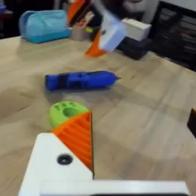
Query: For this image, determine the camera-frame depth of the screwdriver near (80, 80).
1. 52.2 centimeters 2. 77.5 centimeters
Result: 1
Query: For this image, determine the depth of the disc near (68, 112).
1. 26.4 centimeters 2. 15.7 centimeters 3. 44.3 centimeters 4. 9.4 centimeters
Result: 3
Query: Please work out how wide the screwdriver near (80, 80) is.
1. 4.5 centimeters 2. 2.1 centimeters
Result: 1
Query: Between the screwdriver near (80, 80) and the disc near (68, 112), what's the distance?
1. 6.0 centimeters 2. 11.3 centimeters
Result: 2
